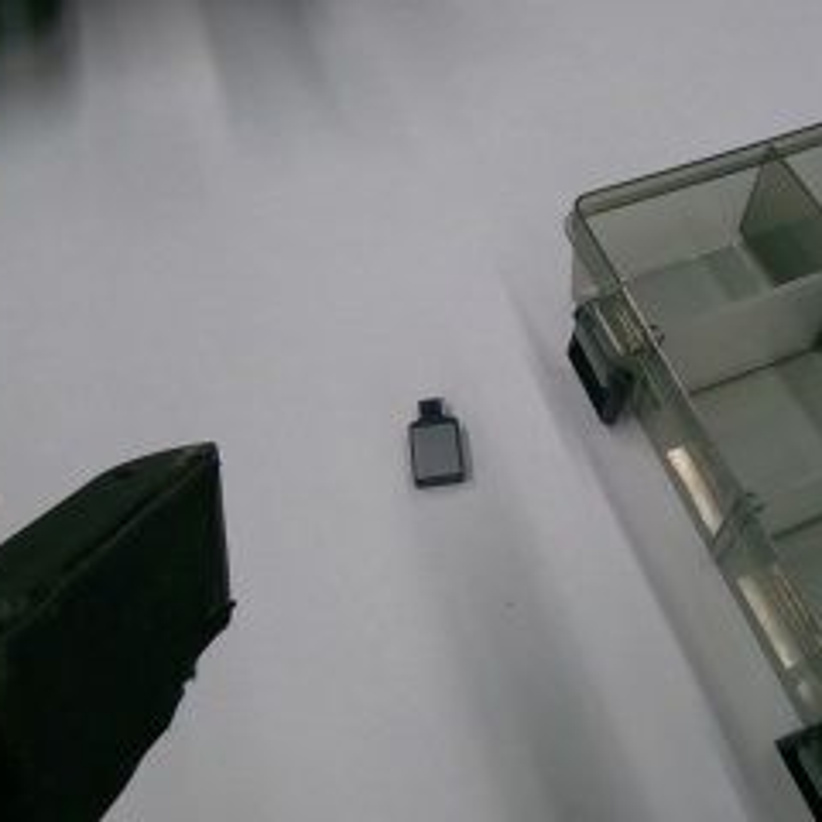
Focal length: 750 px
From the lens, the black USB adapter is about 211 millimetres away.
